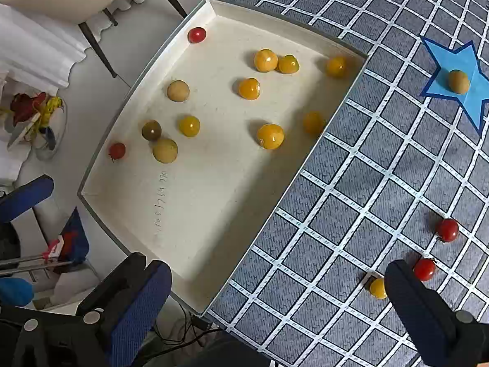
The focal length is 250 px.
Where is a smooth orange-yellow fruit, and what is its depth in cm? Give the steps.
Pixel: (270, 136)
Edges: (256, 136), (284, 136)
Apparent size = 284 - 256 = 28 px
Physical size ~ 2.5 cm
Distance = focal length * physical size / apparent size = 250 * 2.5 / 28 = 22.3 cm
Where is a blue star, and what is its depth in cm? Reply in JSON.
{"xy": [484, 91], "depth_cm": 20.9}
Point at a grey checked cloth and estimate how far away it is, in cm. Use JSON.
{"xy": [399, 160], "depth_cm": 22.3}
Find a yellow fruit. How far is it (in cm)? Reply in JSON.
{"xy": [265, 61], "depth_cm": 22.8}
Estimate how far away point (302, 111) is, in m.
0.237
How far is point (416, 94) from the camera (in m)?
0.224
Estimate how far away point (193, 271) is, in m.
0.241
